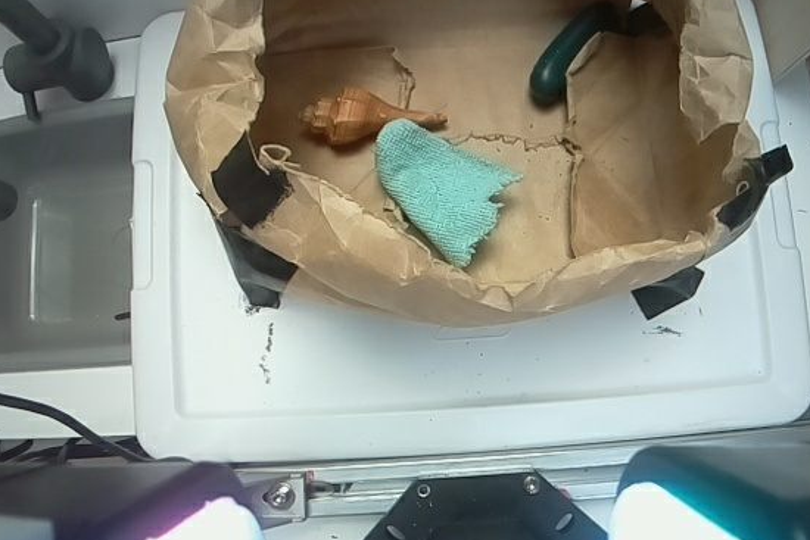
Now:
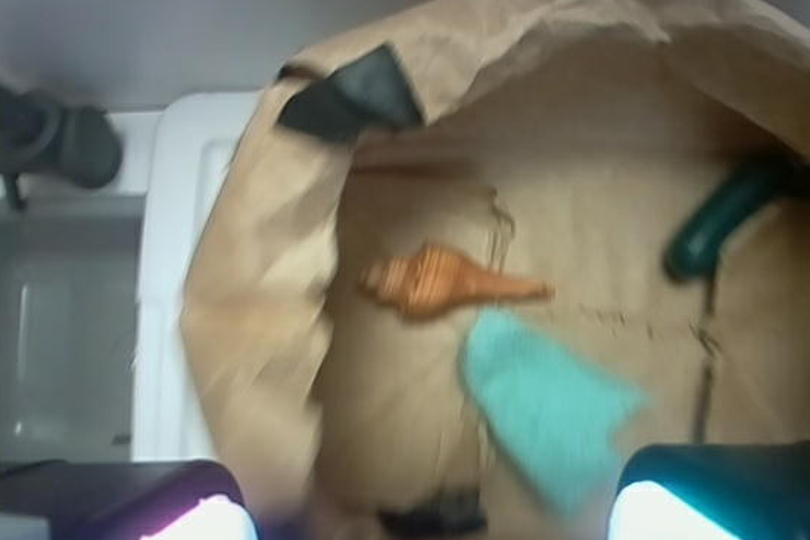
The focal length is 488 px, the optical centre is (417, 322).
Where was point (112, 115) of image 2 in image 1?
[107, 44]
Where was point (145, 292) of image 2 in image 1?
[137, 158]
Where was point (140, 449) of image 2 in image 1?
[138, 276]
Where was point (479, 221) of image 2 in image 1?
[387, 78]
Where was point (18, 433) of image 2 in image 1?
[32, 320]
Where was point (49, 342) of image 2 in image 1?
[57, 245]
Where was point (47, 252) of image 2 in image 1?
[55, 170]
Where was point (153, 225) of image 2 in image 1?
[143, 108]
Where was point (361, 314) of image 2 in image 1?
[304, 151]
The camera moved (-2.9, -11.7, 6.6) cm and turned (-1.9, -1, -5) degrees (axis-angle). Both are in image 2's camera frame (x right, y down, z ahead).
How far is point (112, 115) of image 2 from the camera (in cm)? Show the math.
Same point in image 1: (107, 44)
Lens distortion: too large to triangulate
Depth: about 26.3 cm
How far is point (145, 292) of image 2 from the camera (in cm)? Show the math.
Same point in image 1: (137, 158)
Lens distortion: too large to triangulate
Depth: about 23.9 cm
